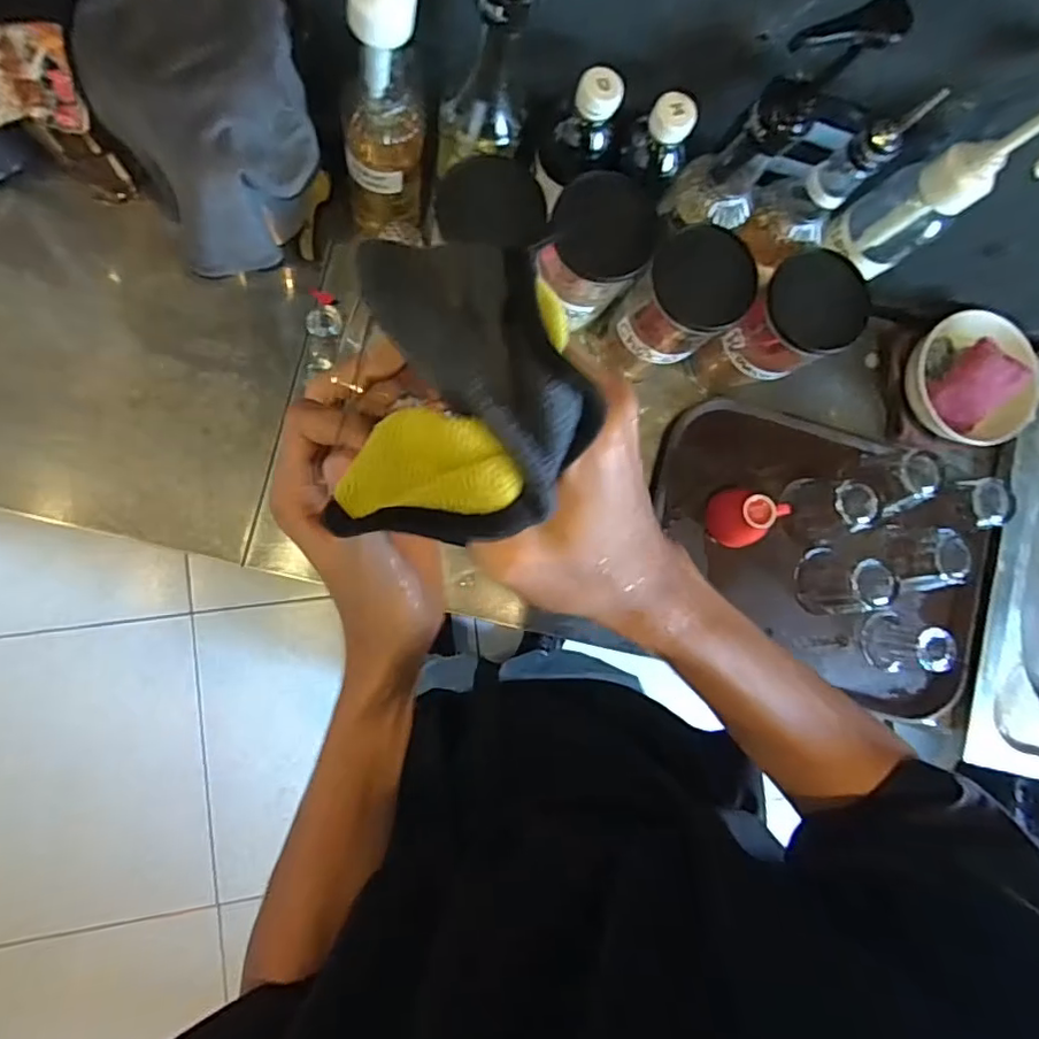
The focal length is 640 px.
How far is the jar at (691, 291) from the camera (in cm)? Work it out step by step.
Endpoints: (617, 363), (740, 239)
Real size: about 16.9 cm
Size in pixels = sqrt((740 - 617)^2 + (363 - 239)^2) = 175 px
Distance from the camera = focal length * real size / size in pixels = 640 * 16.9 / 175 = 61.8 cm
